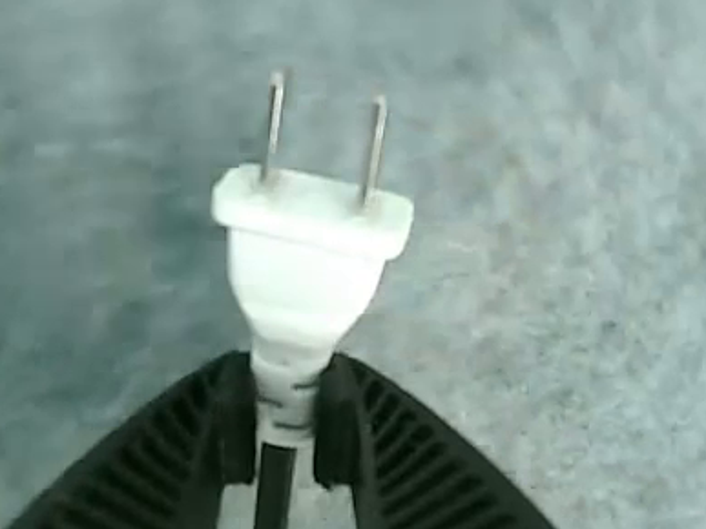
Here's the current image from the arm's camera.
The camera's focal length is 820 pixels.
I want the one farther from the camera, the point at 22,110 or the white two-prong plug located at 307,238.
The point at 22,110
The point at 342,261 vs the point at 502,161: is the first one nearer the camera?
Yes
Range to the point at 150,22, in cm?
14.1 cm
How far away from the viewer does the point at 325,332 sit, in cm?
12.0 cm
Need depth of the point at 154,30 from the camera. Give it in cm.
14.2 cm
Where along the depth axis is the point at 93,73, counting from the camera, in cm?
14.4 cm
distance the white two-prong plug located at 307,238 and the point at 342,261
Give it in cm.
0.6 cm
